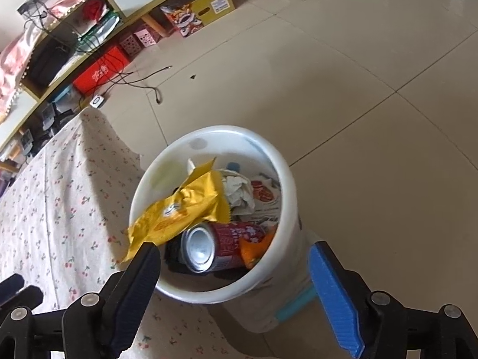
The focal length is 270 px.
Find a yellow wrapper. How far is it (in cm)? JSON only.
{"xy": [198, 200], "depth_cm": 27.0}
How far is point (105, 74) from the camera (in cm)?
110.2
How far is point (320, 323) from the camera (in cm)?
42.5
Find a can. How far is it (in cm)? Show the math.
Location: (208, 245)
Edge pixels: (222, 223), (223, 269)
Size in the image = √((223 − 222)² + (269 − 223)²) = 46 px
Physical size ≈ 4.5 cm
Distance from the camera = focal length × physical size / size in the image = 270 × 4.5 / 46 = 26.4 cm
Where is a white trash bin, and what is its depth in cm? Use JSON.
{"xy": [287, 296], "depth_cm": 36.2}
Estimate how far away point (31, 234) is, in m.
0.337
